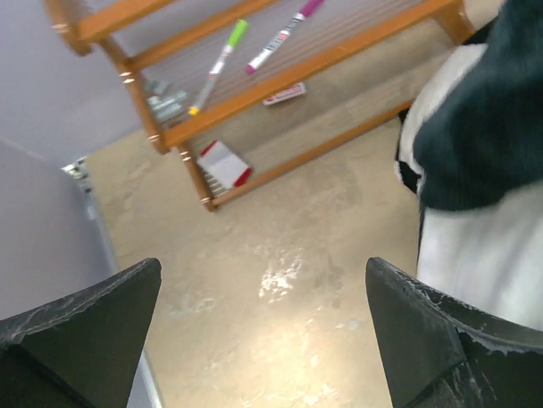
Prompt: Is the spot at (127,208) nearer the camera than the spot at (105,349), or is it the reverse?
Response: the spot at (105,349)

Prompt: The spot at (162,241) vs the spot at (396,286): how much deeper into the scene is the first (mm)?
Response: ~441 mm

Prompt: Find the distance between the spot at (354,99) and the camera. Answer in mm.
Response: ~564 mm

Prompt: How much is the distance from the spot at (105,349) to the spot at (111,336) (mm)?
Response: ~4 mm

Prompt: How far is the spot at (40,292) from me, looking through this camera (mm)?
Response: ~429 mm

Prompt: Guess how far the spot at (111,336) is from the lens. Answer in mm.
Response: ~105 mm

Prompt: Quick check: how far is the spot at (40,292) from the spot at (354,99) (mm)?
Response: ~520 mm

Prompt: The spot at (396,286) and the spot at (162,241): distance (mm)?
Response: ~490 mm

